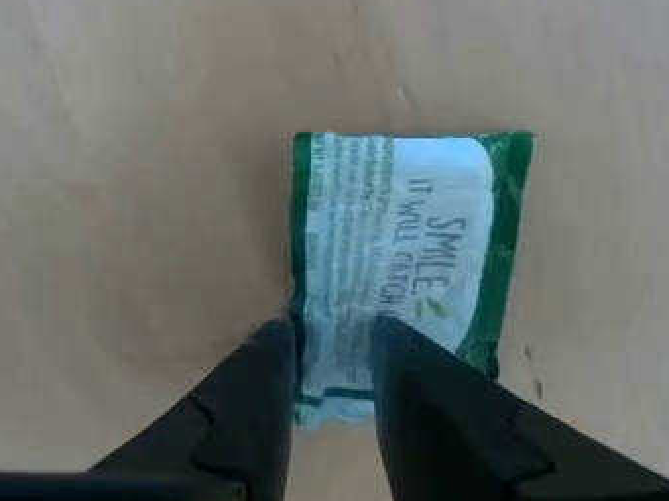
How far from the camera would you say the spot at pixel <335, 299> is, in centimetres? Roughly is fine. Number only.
9
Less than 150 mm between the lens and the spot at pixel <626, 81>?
Yes
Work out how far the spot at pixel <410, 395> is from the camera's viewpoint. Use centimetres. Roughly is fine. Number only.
8
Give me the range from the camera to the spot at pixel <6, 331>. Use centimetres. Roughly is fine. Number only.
9
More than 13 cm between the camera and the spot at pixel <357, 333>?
No
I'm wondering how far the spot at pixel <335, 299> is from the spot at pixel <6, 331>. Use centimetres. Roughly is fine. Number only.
5
